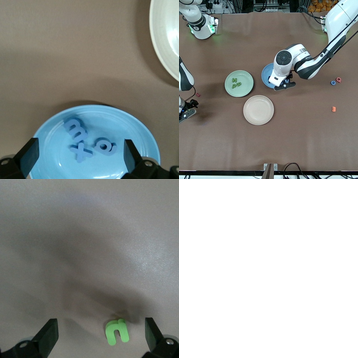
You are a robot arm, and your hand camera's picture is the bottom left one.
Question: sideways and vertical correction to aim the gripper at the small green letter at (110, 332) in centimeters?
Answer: 1 centimeter right, 1 centimeter down

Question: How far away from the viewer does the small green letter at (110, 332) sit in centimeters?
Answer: 16 centimeters

